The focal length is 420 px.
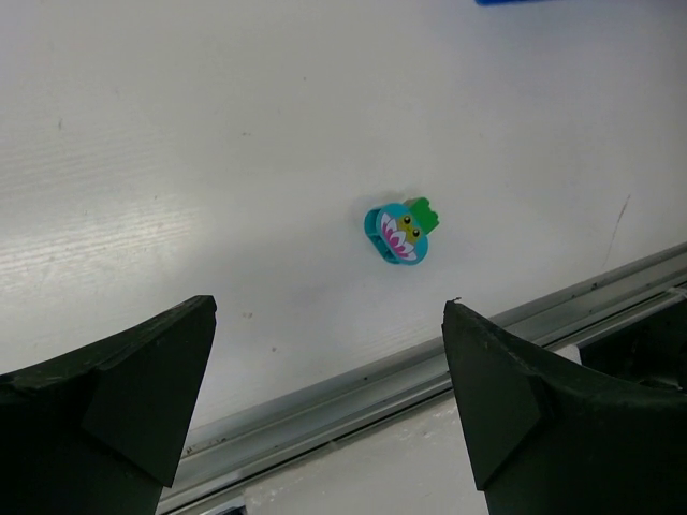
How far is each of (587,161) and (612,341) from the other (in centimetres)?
22.4

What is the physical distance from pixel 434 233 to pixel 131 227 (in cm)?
28.5

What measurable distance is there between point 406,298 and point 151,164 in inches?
10.48

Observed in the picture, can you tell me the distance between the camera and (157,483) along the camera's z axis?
4.19 inches

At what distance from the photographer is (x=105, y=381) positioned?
0.08 metres

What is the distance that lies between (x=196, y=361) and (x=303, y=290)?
0.26 meters

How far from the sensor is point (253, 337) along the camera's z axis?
1.249ft

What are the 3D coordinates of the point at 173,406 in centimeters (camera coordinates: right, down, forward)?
(-4.7, 4.0, 11.5)

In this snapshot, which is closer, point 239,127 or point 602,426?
point 602,426

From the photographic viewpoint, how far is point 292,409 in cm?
40.0

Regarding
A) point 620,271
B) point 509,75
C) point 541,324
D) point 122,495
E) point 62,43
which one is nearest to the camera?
point 122,495

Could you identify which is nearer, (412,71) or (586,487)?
(586,487)

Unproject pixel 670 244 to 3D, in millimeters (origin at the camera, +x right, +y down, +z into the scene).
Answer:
(443, -23, 564)

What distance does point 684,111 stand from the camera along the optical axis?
0.56 metres

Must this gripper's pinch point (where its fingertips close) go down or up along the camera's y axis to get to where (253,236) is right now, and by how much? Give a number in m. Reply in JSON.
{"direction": "up", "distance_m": 0.039}

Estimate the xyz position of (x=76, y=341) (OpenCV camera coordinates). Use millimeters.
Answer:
(-213, 64, 334)

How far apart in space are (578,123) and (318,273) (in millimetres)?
367

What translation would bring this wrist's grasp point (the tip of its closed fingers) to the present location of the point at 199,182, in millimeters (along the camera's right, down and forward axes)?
(-118, -84, 212)

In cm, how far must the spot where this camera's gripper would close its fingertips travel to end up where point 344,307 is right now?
26.1

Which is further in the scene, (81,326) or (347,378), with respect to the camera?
(347,378)

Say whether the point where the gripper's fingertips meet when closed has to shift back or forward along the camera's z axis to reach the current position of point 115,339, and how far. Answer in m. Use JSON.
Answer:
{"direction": "back", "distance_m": 0.048}

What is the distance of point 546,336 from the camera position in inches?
20.06

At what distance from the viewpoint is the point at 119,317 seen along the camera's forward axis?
34.4cm

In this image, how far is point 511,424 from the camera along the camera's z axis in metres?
0.09

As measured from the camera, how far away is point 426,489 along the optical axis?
44.0 cm

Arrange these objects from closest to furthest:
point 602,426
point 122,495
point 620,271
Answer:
point 602,426
point 122,495
point 620,271

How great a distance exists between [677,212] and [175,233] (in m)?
0.63
